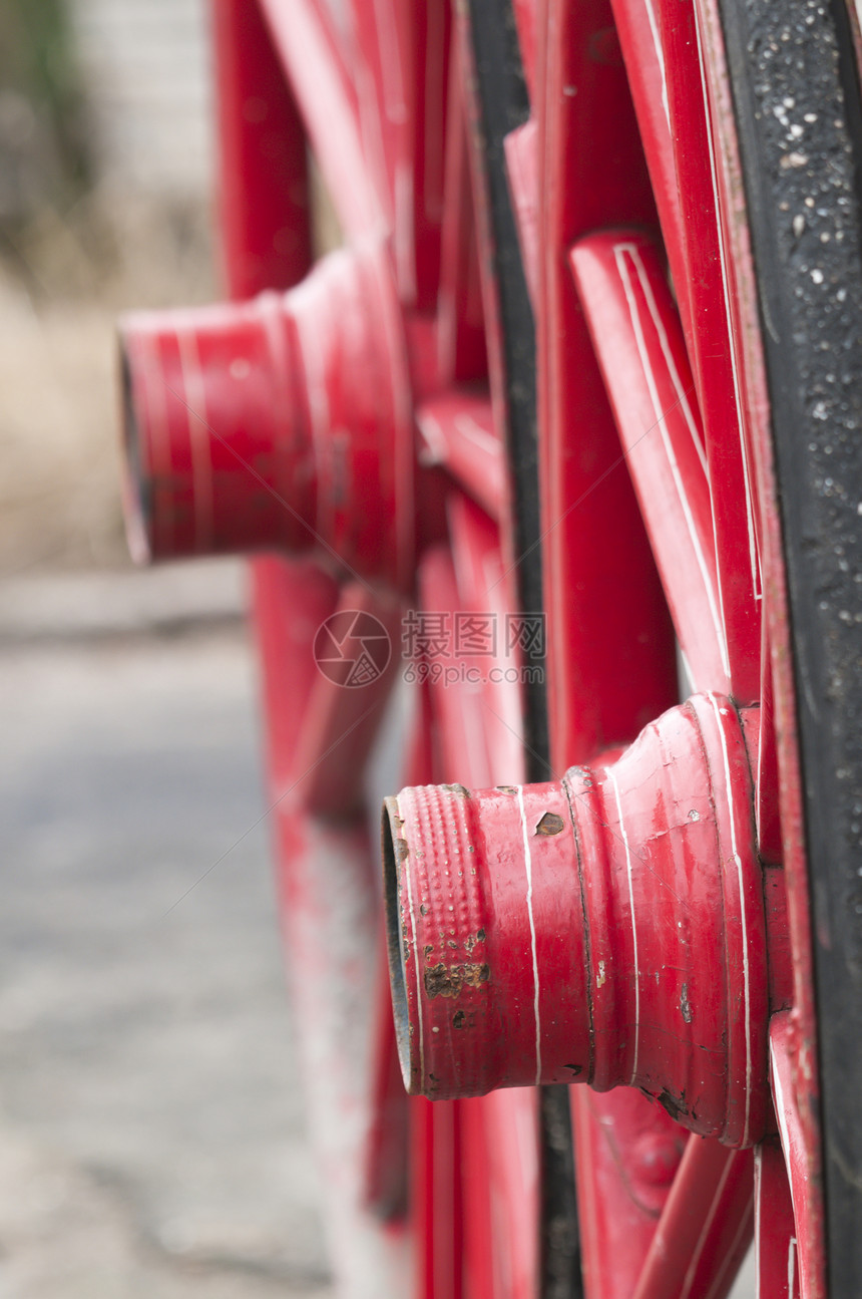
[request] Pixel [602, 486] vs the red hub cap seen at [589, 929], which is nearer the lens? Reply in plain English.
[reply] Of pixel [602, 486] and the red hub cap seen at [589, 929], the shallower in depth is the red hub cap seen at [589, 929].
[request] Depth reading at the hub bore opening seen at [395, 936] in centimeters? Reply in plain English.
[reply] Looking through the camera, the hub bore opening seen at [395, 936] is about 92.2cm away.
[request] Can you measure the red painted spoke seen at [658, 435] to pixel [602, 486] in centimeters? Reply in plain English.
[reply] The red painted spoke seen at [658, 435] and pixel [602, 486] sit about 8.3cm from each other.
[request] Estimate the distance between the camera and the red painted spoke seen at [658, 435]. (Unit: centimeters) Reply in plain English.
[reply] The range from the camera to the red painted spoke seen at [658, 435] is 95.4cm.
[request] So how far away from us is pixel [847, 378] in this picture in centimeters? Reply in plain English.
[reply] The camera depth at pixel [847, 378] is 75.4cm.
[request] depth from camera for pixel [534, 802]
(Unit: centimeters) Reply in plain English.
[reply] The range from the camera to pixel [534, 802] is 89.3cm.
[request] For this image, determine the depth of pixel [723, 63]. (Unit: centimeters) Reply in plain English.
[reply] Seen from the camera, pixel [723, 63] lies at a depth of 78.2cm.
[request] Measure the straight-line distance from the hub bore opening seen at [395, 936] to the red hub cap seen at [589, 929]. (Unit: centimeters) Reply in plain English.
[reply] Measured point to point, the hub bore opening seen at [395, 936] and the red hub cap seen at [589, 929] are 9.2cm apart.
